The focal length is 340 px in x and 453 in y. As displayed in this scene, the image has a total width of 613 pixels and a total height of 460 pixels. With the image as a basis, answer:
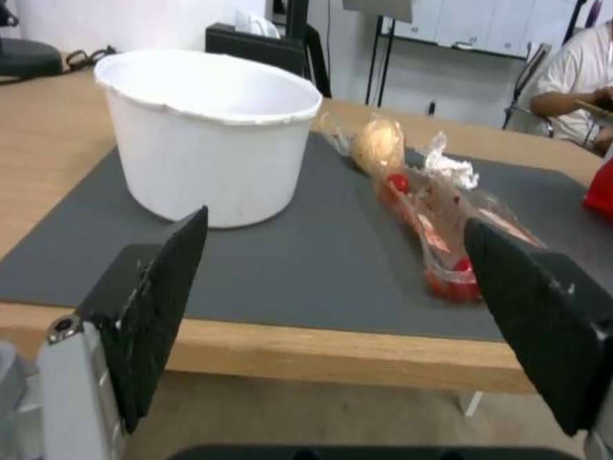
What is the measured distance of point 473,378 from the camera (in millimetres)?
277

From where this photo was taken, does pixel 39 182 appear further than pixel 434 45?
No

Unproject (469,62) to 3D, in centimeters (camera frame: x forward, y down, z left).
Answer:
(303.2, -115.6, -150.0)

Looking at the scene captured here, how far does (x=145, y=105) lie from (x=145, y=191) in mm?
73

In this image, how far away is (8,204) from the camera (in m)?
0.315

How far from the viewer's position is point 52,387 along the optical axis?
2.58 inches

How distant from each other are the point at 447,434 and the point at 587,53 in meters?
1.759

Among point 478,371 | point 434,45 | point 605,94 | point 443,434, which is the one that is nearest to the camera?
point 478,371

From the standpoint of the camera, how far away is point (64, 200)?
0.329 meters

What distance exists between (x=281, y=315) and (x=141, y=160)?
164mm

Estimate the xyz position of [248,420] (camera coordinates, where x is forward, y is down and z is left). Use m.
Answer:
(1.051, 0.449, 0.183)

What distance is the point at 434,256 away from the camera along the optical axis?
320 mm

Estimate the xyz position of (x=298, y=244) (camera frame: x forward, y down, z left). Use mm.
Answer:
(350, 11, 8)

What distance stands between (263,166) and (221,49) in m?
0.460

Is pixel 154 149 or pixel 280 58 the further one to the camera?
pixel 280 58

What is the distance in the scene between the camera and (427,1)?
268.4 cm

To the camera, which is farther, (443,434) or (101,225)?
(443,434)

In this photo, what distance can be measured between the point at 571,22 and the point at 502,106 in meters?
0.708

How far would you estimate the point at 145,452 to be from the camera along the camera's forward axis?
0.937 meters

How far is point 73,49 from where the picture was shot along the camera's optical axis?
2.637 feet

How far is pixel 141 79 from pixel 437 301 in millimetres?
383

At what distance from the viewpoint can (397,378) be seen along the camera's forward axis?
0.901 feet

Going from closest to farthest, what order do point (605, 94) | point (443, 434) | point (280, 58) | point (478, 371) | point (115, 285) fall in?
point (115, 285) < point (478, 371) < point (280, 58) < point (443, 434) < point (605, 94)
